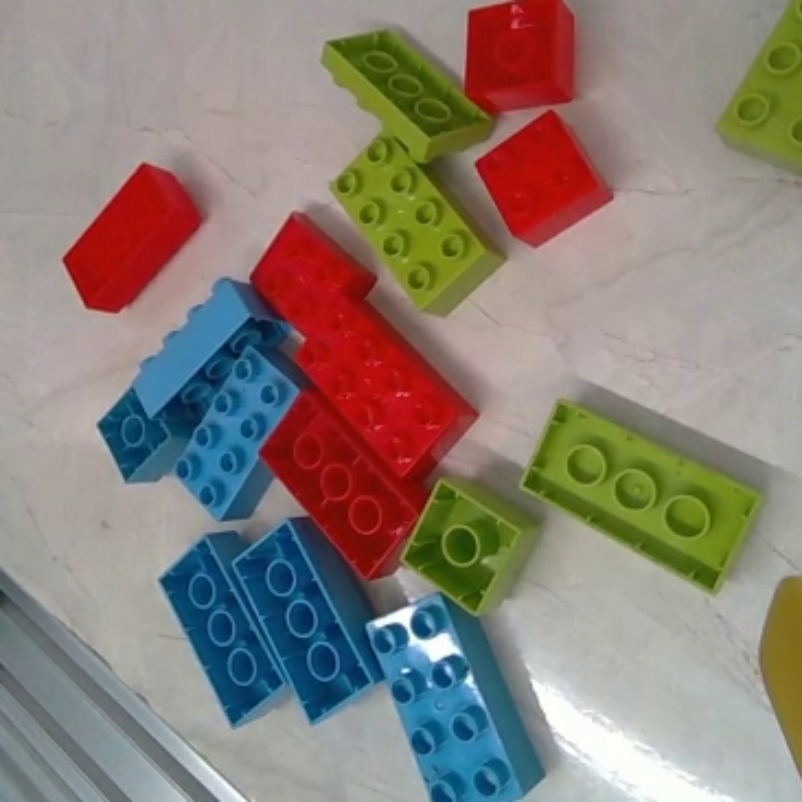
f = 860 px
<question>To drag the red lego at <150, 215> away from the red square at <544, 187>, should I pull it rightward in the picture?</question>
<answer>no</answer>
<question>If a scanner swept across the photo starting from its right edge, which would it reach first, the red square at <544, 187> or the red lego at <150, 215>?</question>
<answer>the red square</answer>
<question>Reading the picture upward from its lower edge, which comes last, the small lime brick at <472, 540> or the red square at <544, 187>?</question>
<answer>the red square</answer>
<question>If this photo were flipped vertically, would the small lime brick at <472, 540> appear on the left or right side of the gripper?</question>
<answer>right</answer>
